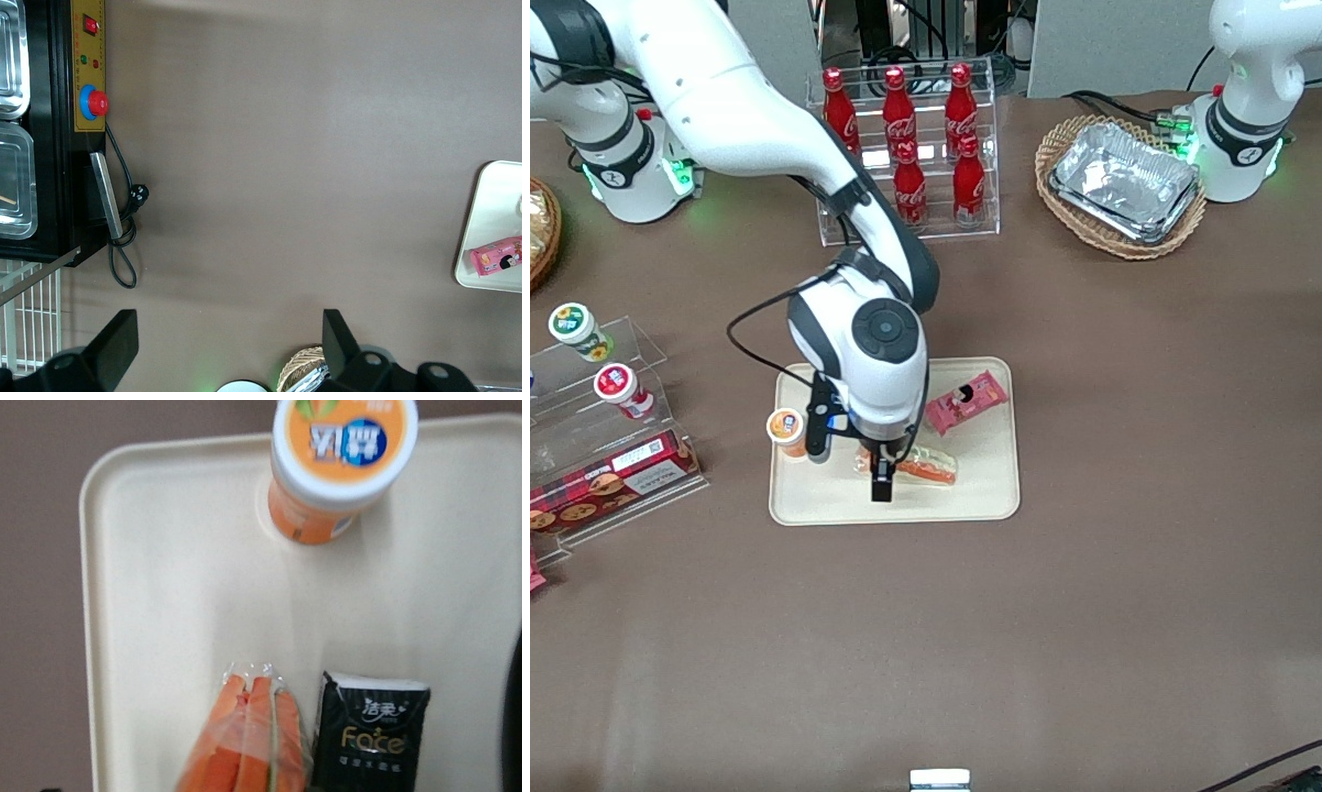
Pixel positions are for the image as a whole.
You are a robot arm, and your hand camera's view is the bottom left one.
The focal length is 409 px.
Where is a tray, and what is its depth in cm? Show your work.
Position in the image: (155, 610)
Endpoints: (87, 666), (512, 655)
Apparent size = √((512 - 87)² + (666 - 655)²) = 425 px
Real size ≈ 24.4 cm
Distance = focal length · real size / apparent size = 409 · 24.4 / 425 = 23.5 cm
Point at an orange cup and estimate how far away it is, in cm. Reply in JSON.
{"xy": [332, 460], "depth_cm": 15.3}
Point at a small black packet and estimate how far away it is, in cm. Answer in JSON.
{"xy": [369, 743], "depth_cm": 20.7}
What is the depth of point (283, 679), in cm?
23.9
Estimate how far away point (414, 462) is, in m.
0.228
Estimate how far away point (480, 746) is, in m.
0.231
